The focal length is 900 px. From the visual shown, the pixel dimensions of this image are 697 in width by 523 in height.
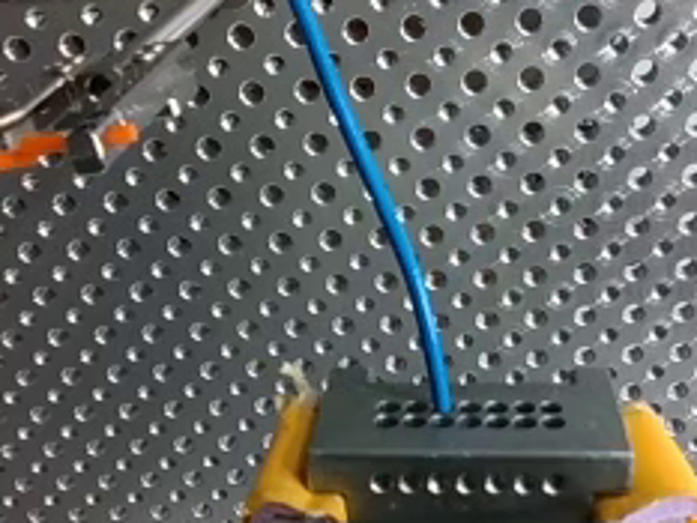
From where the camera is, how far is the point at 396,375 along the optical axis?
38.5cm

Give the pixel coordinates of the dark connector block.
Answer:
(465, 434)

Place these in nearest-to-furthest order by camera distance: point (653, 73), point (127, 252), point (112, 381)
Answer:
point (653, 73)
point (127, 252)
point (112, 381)

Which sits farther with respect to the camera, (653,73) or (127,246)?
(127,246)

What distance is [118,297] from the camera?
38.2 centimetres

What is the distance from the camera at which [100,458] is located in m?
0.43

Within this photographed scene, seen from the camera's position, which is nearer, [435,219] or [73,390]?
[435,219]

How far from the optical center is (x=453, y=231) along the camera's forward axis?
0.35 metres

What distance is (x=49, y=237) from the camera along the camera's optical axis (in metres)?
0.37

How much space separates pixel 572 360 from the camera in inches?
14.60

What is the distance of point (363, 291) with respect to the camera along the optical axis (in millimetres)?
367

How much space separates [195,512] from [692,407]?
236 millimetres

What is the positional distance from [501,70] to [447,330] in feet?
0.36

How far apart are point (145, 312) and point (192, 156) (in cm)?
7.5

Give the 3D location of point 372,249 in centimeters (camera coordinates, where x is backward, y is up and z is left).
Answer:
(-35.7, 0.5, -0.9)

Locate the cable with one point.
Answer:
(366, 171)

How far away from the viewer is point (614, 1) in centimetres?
30.1

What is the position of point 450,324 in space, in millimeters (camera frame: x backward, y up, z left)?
(-370, -26, -42)

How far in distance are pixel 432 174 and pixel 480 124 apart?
2.7 centimetres
